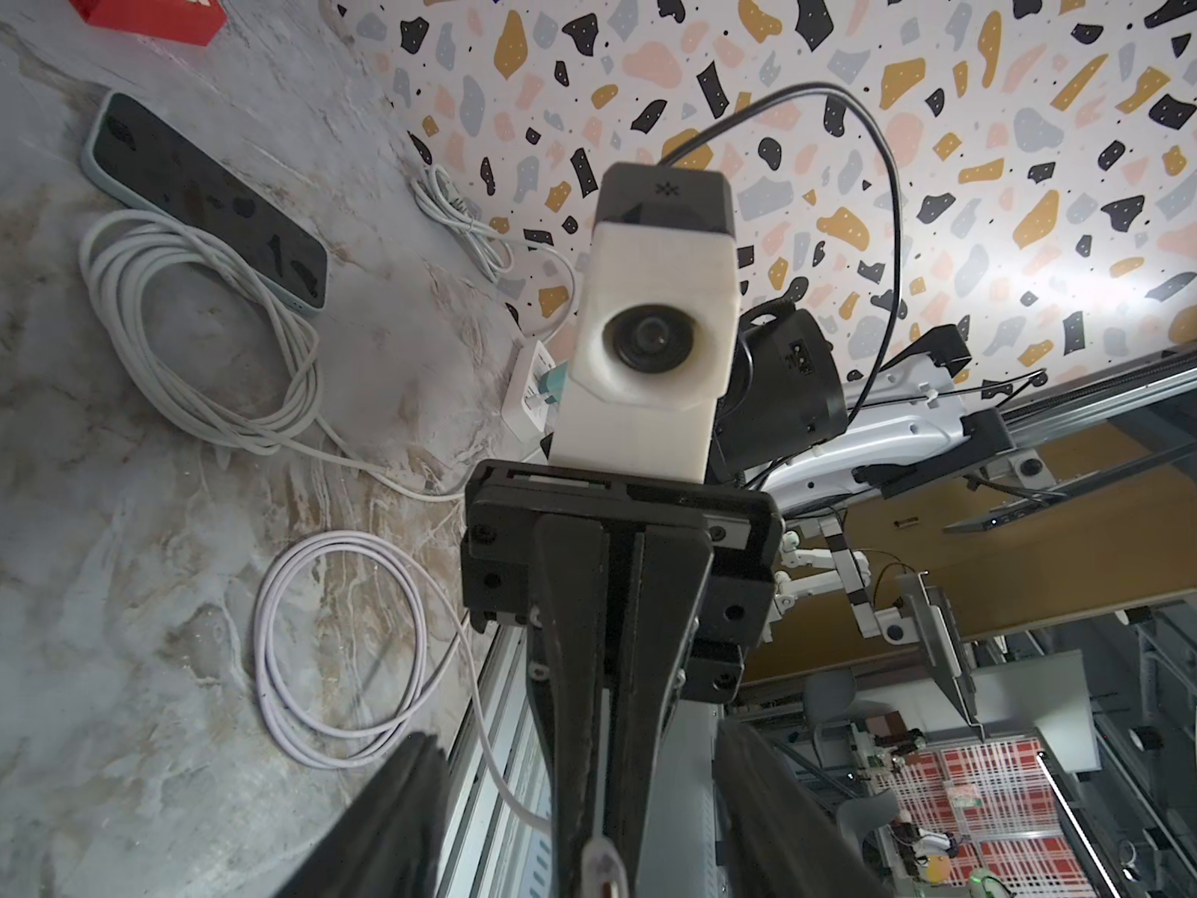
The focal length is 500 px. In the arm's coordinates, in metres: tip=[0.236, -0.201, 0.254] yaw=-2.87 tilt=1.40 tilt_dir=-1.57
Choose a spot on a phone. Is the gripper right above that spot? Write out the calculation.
Phone: at (144, 163)
Where the gripper would land: (37, 875)
Gap right in the picture ≈ -0.150 m (measured in the arm's xy plane; from this camera angle, the point appears right of the landing spot)
Gap up in the picture ≈ 0.313 m
Picture right, in the arm's axes = (cos(yaw), sin(yaw)) = (cos(-2.87), sin(-2.87)) = (-0.963, -0.268)
Picture up, in the arm's axes = (-sin(yaw), cos(yaw)) = (0.268, -0.963)
Move = gap right × picture right + gap up × picture up = -0.150 × (-0.963, -0.268) + 0.313 × (0.268, -0.963) = (0.228, -0.261) m
Goal = tip + move = (0.236, -0.201) + (0.228, -0.261) = (0.464, -0.462) m
Length of the move = √(0.228² + (-0.261)²) = 0.347 m
Lined up (within 0.02 m)? 0.347 ≥ 0.02, so no
